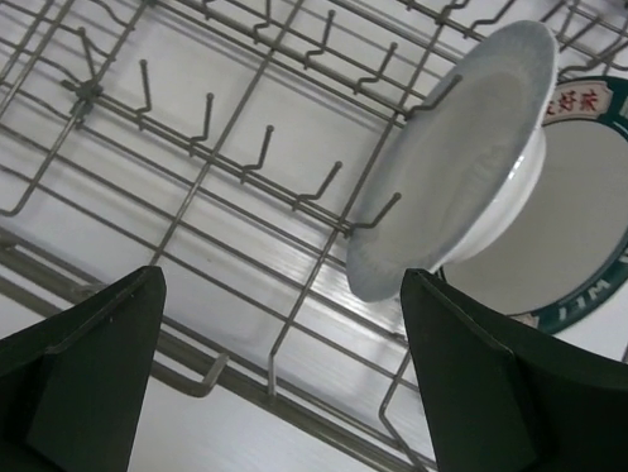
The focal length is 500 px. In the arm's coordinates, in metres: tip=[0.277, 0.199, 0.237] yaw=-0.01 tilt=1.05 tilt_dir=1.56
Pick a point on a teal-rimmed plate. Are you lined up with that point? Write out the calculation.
Teal-rimmed plate: pixel (613, 222)
Going straight down, the gripper lands at: (279, 296)
Error right in the image ≈ 0.169 m
Error up in the image ≈ 0.033 m
Image right, in the arm's axes = (cos(yaw), sin(yaw)) = (cos(-0.01), sin(-0.01)) = (1.000, -0.010)
Image up, in the arm's axes = (-sin(yaw), cos(yaw)) = (0.010, 1.000)
Move = error right × image right + error up × image up = 0.169 × (1.000, -0.010) + 0.033 × (0.010, 1.000) = (0.169, 0.031) m
Goal = tip + move = (0.277, 0.199) + (0.169, 0.031) = (0.446, 0.230) m
Distance to move = √(0.169² + 0.031²) = 0.172 m
Lined up (within 0.02 m)? 0.172 ≥ 0.02, so no
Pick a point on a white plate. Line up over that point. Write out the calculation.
White plate: pixel (458, 167)
Going straight down, the gripper lands at: (279, 296)
Error right in the image ≈ 0.097 m
Error up in the image ≈ 0.065 m
Image right, in the arm's axes = (cos(yaw), sin(yaw)) = (cos(-0.01), sin(-0.01)) = (1.000, -0.010)
Image up, in the arm's axes = (-sin(yaw), cos(yaw)) = (0.010, 1.000)
Move = error right × image right + error up × image up = 0.097 × (1.000, -0.010) + 0.065 × (0.010, 1.000) = (0.098, 0.064) m
Goal = tip + move = (0.277, 0.199) + (0.098, 0.064) = (0.375, 0.263) m
Distance to move = √(0.098² + 0.064²) = 0.117 m
Lined up to begin with (within 0.02 m)? 0.117 ≥ 0.02, so no
